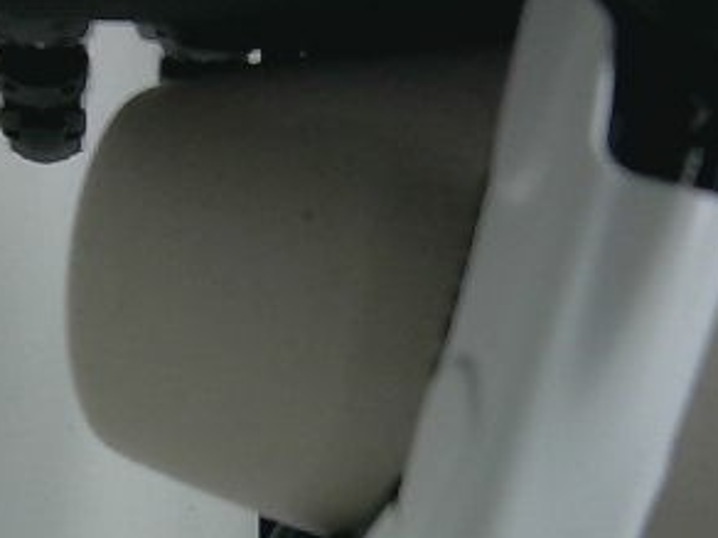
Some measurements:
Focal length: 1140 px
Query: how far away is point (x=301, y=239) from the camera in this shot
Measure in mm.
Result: 110 mm from the camera.
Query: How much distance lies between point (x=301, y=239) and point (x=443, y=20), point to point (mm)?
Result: Estimated: 24 mm.
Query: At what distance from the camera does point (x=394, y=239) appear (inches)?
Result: It's about 4.2 in away.
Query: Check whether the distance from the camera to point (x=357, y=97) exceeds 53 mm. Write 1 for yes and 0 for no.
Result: 1
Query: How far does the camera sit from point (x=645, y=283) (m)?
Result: I'd say 0.079 m.
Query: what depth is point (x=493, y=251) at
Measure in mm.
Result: It's 86 mm away.
